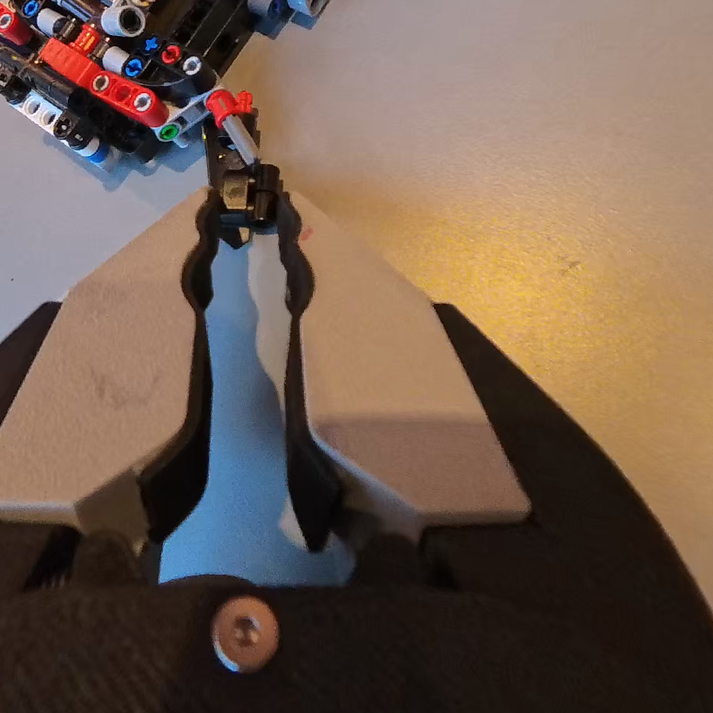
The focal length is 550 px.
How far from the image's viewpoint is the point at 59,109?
139 mm

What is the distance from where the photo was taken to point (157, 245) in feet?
0.331

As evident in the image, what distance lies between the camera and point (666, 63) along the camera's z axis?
0.137 metres

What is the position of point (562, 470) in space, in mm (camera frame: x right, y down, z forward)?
(24, 13, 78)

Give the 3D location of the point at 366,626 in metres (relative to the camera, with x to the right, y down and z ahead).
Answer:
(0.000, 0.024, 0.057)

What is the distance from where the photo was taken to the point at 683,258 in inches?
5.32

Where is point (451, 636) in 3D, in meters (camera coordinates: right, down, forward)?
(0.007, 0.024, 0.058)

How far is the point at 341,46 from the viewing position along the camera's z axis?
0.149 metres

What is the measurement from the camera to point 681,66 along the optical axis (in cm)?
13.6

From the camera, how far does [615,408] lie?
0.136m

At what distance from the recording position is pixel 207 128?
0.144m

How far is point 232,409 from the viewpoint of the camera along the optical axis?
0.148 m
